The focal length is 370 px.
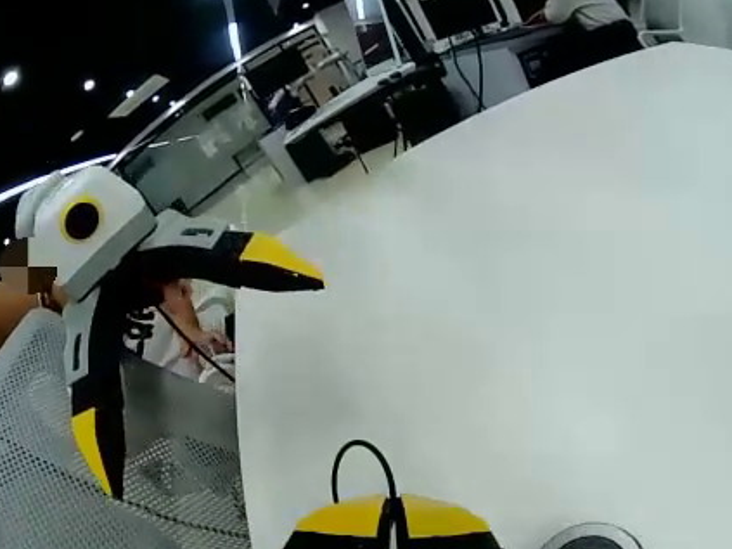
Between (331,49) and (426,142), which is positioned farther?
(331,49)

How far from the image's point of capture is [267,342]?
31.3 cm

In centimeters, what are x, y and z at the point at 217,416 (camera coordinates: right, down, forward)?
(-12.0, 10.9, 25.8)

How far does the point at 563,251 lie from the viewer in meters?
0.217

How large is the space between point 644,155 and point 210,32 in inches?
196.40

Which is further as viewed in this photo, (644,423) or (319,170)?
(319,170)

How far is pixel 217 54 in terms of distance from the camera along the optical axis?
4.200 metres

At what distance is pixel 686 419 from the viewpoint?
10.0 centimetres

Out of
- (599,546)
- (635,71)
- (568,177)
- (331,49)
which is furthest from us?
(331,49)

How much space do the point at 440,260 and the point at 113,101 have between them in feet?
16.380

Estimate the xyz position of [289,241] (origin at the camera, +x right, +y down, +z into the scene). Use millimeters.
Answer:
(-102, -45, 486)

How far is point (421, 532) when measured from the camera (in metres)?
0.072

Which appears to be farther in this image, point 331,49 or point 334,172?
point 331,49

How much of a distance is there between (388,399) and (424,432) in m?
0.034

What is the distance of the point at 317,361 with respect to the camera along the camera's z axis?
256 mm

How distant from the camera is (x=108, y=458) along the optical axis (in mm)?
132

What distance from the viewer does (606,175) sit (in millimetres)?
256

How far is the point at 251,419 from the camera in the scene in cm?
24.3

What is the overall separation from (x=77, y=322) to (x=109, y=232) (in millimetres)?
59

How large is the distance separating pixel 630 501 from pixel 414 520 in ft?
0.298

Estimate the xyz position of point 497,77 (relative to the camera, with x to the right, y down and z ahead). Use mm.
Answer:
(716, -1142, 1770)

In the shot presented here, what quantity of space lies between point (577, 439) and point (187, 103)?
5827 mm

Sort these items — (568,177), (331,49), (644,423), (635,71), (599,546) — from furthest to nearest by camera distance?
1. (331,49)
2. (635,71)
3. (568,177)
4. (644,423)
5. (599,546)
